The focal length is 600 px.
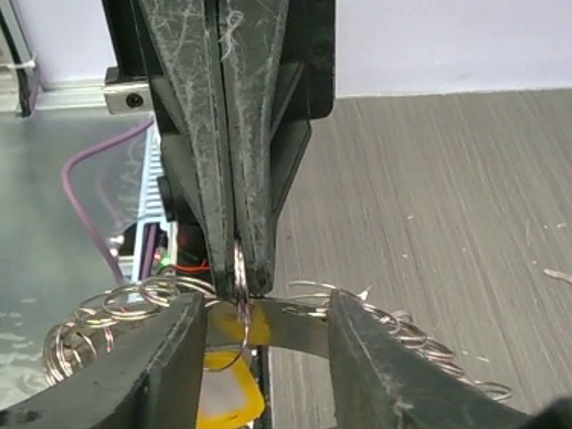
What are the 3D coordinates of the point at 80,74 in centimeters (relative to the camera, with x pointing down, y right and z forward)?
(-19.2, -28.2, 81.8)

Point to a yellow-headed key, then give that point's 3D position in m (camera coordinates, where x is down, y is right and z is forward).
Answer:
[226,388], at (0.046, -0.016, 0.156)

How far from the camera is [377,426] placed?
79 millimetres

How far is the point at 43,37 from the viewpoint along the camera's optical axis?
0.774 metres

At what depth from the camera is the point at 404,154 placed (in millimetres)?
745

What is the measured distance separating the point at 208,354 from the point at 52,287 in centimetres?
50.9

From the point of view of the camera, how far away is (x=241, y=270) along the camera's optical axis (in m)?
0.148

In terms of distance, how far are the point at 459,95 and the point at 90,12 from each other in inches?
19.49

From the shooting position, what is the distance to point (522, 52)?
0.859 metres

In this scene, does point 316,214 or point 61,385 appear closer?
point 61,385

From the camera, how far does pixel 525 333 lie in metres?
0.575

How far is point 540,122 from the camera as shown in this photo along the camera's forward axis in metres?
0.784

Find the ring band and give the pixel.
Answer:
(305, 336)

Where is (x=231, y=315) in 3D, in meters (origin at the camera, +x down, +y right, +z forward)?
(0.025, -0.014, 0.149)

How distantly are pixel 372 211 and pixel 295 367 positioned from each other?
8.42 inches

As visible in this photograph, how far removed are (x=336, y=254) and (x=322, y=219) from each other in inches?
2.02

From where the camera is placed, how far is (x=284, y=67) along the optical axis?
0.609 feet

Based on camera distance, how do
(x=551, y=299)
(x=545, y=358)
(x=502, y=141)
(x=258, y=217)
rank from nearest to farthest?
1. (x=258, y=217)
2. (x=545, y=358)
3. (x=551, y=299)
4. (x=502, y=141)

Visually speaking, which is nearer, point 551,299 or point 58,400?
point 58,400
